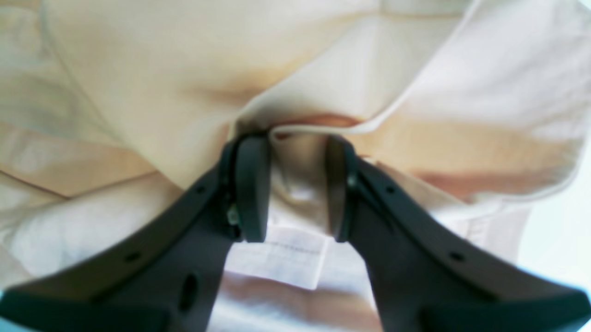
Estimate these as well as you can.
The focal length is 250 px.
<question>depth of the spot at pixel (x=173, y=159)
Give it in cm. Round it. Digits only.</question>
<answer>13</answer>
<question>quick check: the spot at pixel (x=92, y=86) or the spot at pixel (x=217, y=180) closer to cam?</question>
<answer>spot at pixel (x=217, y=180)</answer>
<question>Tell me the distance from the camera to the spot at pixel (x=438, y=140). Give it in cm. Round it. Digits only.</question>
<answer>13</answer>
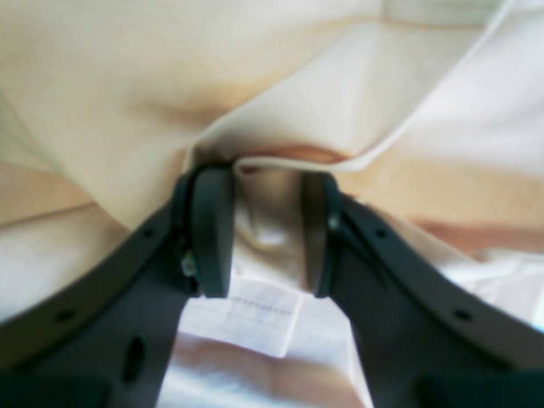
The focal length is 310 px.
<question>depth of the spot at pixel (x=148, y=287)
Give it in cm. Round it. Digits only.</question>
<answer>7</answer>
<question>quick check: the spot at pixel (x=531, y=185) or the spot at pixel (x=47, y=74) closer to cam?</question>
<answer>spot at pixel (x=47, y=74)</answer>
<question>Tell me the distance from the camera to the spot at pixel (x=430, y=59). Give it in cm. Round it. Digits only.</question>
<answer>12</answer>
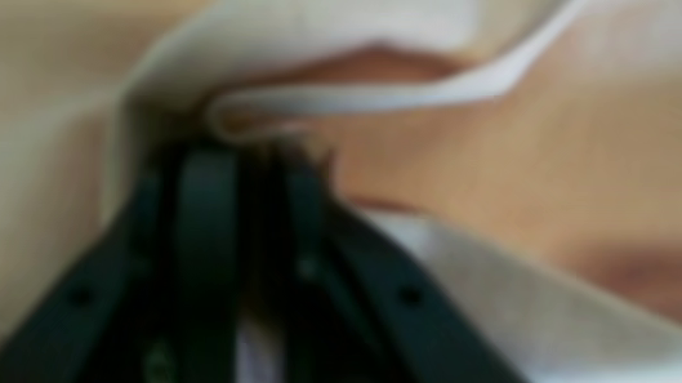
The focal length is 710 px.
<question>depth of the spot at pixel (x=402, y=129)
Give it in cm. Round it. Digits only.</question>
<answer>13</answer>
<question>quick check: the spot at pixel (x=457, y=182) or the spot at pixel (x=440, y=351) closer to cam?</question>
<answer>spot at pixel (x=440, y=351)</answer>
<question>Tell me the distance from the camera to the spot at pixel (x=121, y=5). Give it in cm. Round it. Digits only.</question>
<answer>12</answer>
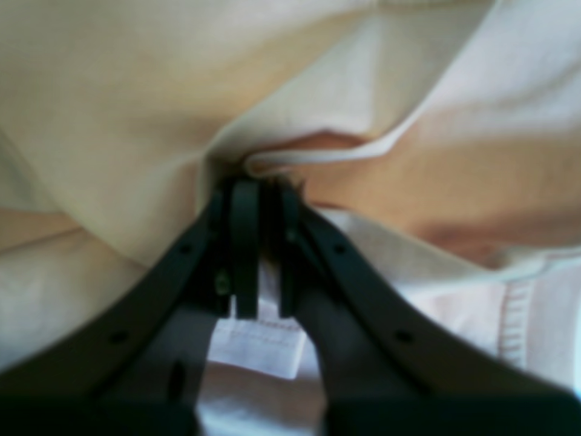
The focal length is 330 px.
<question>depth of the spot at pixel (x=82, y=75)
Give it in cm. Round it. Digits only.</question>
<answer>12</answer>
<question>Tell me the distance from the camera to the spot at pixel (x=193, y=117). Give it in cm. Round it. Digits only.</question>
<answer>12</answer>
